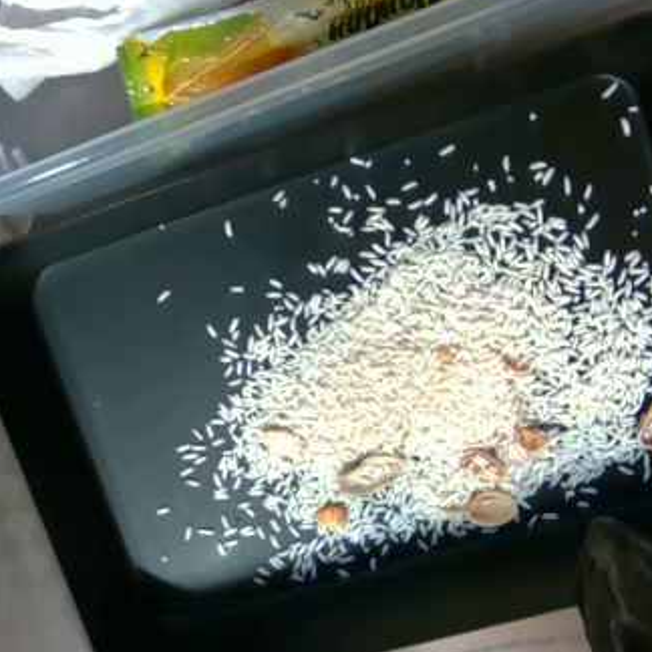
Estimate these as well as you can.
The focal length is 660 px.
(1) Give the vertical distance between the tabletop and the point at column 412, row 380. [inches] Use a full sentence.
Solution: Relative to the tabletop, the height of the point at column 412, row 380 is 0.0 inches.
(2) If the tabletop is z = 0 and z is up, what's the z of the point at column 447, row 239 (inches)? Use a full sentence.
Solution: Relative to the tabletop, the height of the point at column 447, row 239 is 0.0 inches.
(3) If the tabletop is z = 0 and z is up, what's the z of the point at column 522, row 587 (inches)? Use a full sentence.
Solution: The point at column 522, row 587 is 0.6 inches above the tabletop.
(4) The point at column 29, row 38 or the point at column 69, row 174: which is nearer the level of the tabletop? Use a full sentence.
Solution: Of the point at column 29, row 38 and the point at column 69, row 174, the point at column 29, row 38 is lower.
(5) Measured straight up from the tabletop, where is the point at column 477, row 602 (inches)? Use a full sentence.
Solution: Measured up from the tabletop, the point at column 477, row 602 is at 0.7 inches.
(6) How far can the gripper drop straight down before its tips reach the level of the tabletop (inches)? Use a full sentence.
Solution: The fingertips are 6.8 inches off the tabletop.
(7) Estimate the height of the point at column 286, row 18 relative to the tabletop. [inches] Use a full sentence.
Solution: The point at column 286, row 18 is 0.9 inches above the tabletop.
